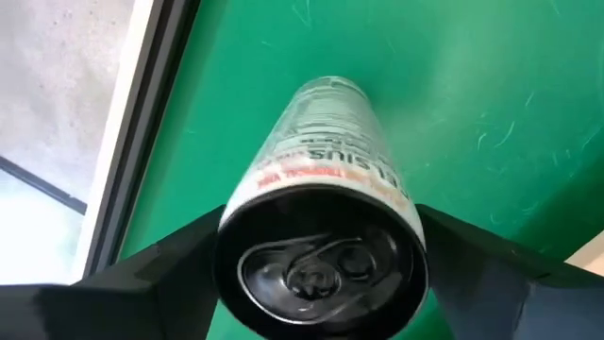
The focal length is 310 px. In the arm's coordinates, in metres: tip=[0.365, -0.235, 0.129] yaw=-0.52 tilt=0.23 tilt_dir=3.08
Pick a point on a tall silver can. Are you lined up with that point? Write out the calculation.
Tall silver can: at (325, 189)
Spot straight below the gripper: (331, 223)
Offset right in the image ≈ 0.001 m
Offset up in the image ≈ 0.029 m
Image right, in the arm's axes = (cos(yaw), sin(yaw)) = (cos(-0.52), sin(-0.52)) = (0.868, -0.497)
Image up, in the arm's axes = (-sin(yaw), cos(yaw)) = (0.497, 0.868)
Move = offset right * image right + offset up * image up = 0.001 * (0.868, -0.497) + 0.029 * (0.497, 0.868) = (0.015, 0.025) m
Goal = tip + move = (0.365, -0.235) + (0.015, 0.025) = (0.380, -0.210) m
Distance to move = sqrt(0.015^2 + 0.025^2) = 0.029 m
Lined up (within 0.02 m)? 0.029 >= 0.02, so no
